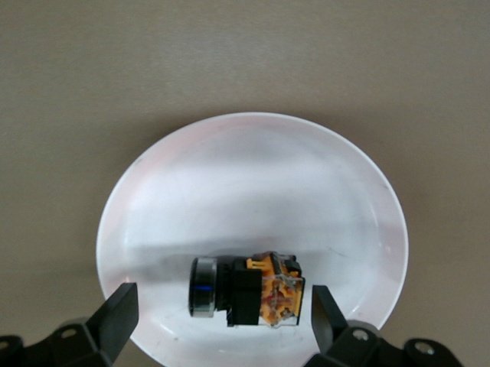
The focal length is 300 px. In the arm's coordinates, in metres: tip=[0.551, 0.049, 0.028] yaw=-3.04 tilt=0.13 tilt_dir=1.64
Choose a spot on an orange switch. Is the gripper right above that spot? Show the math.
Orange switch: at (245, 293)
Going straight down, the gripper lands at: (228, 284)
Gap right in the image ≈ 0.011 m
Gap up in the image ≈ -0.004 m
Image right, in the arm's axes = (cos(yaw), sin(yaw)) = (cos(-3.04), sin(-3.04)) = (-0.995, -0.101)
Image up, in the arm's axes = (-sin(yaw), cos(yaw)) = (0.101, -0.995)
Move = gap right · image right + gap up · image up = 0.011 · (-0.995, -0.101) + (-0.004) · (0.101, -0.995) = (-0.011, 0.003) m
Goal = tip + move = (0.551, 0.049) + (-0.011, 0.003) = (0.540, 0.052) m
Length of the move = √((-0.011)² + 0.003²) = 0.011 m
Lined up (within 0.02 m)? 0.011 < 0.02, so yes
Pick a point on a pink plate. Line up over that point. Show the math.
Pink plate: at (253, 176)
Going straight down, the gripper lands at: (228, 284)
Gap right in the image ≈ 0.016 m
Gap up in the image ≈ 0.059 m
Image right, in the arm's axes = (cos(yaw), sin(yaw)) = (cos(-3.04), sin(-3.04)) = (-0.995, -0.101)
Image up, in the arm's axes = (-sin(yaw), cos(yaw)) = (0.101, -0.995)
Move = gap right · image right + gap up · image up = 0.016 · (-0.995, -0.101) + 0.059 · (0.101, -0.995) = (-0.010, -0.060) m
Goal = tip + move = (0.551, 0.049) + (-0.010, -0.060) = (0.541, -0.011) m
Length of the move = √((-0.010)² + (-0.060)²) = 0.061 m
Already lined up (within 0.02 m)? 0.061 ≥ 0.02, so no
